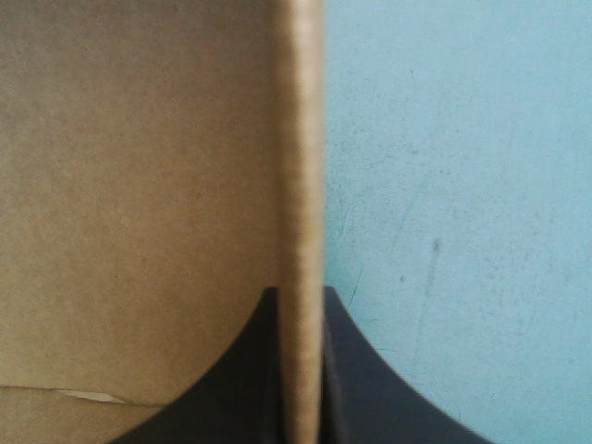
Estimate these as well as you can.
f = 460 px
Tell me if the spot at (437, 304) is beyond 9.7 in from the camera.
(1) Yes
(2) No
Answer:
1
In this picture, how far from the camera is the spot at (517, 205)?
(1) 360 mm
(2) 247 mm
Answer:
1
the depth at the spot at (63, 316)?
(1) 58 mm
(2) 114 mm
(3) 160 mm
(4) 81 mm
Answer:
3
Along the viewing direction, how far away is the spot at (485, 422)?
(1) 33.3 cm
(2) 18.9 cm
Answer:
1
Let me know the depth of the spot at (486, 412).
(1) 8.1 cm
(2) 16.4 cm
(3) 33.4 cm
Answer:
3
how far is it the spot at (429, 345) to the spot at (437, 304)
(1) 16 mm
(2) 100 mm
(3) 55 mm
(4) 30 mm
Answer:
4
